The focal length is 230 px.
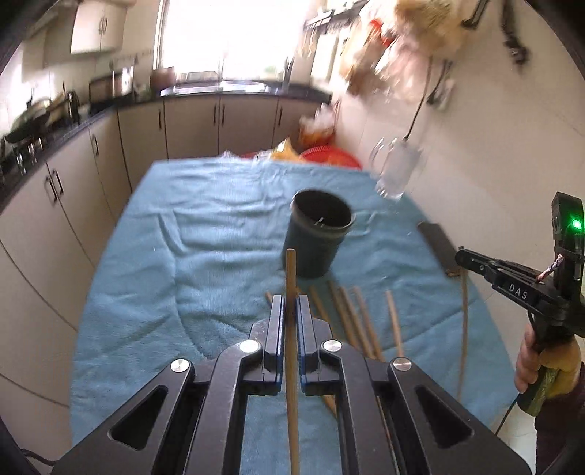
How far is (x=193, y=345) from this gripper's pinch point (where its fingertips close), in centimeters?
16.4

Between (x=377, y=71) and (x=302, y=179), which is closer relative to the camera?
(x=302, y=179)

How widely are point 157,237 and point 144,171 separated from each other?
1.428 m

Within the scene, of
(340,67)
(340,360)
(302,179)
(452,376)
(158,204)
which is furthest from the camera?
(340,67)

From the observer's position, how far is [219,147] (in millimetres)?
1367

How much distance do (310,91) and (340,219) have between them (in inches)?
62.56

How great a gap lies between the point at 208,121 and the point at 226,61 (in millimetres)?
622

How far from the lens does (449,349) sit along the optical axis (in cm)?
25.5

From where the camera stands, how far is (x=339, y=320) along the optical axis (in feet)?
0.915

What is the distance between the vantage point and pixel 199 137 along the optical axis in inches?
50.45

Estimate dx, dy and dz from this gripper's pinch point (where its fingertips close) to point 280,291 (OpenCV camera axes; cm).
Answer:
(-1.4, 2.9, 16.7)

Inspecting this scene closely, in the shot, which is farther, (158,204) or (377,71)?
(377,71)

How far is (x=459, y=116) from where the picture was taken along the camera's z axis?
1.446 ft

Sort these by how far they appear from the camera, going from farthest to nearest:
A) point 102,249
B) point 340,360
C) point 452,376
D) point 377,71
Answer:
point 102,249, point 377,71, point 452,376, point 340,360

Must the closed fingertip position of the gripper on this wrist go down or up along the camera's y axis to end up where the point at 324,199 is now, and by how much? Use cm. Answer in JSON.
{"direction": "up", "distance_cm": 9.5}

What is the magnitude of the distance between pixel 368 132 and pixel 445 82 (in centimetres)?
49.7

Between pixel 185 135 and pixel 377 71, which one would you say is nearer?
pixel 377 71

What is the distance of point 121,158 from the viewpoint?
115.7 centimetres

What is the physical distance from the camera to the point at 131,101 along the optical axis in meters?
0.977

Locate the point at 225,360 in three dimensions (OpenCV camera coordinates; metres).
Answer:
(-0.022, 0.038, 0.064)

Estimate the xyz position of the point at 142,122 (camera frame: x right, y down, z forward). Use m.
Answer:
(-0.975, -0.793, 1.073)

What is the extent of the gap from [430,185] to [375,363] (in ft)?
2.413

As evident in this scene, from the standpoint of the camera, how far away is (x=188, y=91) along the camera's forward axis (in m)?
1.088

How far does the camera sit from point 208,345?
8.85 inches

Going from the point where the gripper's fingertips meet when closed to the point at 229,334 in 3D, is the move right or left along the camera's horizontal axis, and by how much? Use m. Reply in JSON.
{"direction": "left", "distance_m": 0.071}

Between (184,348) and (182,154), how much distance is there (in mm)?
1480

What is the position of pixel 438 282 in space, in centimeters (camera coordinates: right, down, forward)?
(28.2, 7.4, 35.9)
